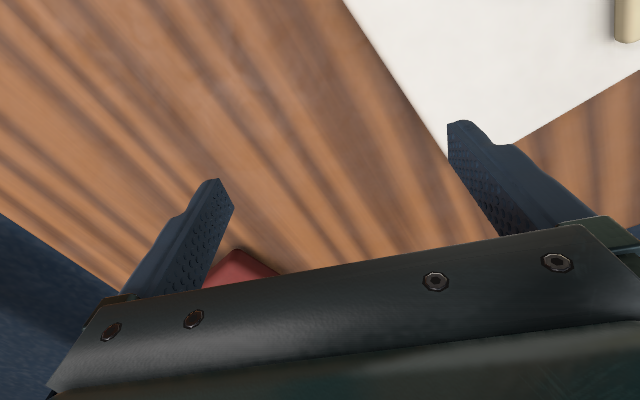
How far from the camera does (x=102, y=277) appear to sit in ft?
1.437

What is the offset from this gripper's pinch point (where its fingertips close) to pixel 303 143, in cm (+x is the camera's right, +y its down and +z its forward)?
(-2.2, -4.3, 16.4)

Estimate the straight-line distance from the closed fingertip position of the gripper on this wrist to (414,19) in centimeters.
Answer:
16.0

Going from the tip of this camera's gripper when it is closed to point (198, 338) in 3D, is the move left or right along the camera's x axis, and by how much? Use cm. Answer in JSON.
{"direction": "left", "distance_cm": 3.0}

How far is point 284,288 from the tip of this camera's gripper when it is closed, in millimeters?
93

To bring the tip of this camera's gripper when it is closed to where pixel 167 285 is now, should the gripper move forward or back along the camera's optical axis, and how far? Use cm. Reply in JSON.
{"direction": "back", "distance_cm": 4.8}

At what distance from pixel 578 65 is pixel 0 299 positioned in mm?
2510

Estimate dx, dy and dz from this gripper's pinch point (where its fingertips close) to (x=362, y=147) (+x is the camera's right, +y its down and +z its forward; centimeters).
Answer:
(3.9, -3.9, 16.5)

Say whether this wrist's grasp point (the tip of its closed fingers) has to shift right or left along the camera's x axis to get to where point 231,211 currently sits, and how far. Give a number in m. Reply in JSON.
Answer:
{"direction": "left", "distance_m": 0.052}

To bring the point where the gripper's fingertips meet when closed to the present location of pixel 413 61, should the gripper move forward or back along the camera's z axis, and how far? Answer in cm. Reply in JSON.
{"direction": "forward", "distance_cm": 9.7}

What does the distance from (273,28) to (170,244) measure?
0.214 m

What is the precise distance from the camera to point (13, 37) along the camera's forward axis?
0.263 m

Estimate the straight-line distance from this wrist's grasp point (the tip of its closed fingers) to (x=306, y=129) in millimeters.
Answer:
166

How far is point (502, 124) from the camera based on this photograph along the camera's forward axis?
27.8 centimetres

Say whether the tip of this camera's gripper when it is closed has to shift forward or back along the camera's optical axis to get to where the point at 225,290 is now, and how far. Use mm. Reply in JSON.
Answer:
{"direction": "back", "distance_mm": 82}

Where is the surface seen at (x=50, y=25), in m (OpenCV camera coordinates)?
(-0.226, -0.146, 0.258)

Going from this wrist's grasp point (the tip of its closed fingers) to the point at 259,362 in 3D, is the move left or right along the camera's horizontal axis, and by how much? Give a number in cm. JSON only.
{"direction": "left", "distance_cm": 1.6}

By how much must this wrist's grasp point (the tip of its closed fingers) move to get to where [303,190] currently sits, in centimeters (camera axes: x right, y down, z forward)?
(-2.4, 0.4, 19.7)

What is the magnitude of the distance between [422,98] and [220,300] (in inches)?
9.93

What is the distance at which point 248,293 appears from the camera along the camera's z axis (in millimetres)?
68
